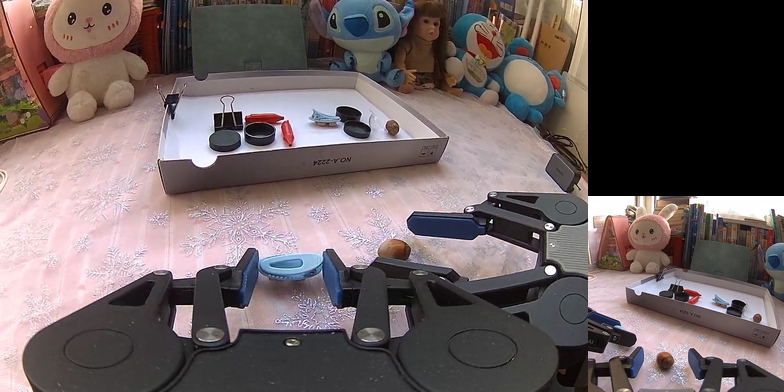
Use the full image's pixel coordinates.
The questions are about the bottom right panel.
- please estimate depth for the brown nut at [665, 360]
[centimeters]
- Along the camera's viewing axis, the brown nut at [665, 360] is 15.9 centimeters out.
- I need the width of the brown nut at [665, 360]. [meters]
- A gripper closing on the brown nut at [665, 360] needs an opening of about 0.020 meters.
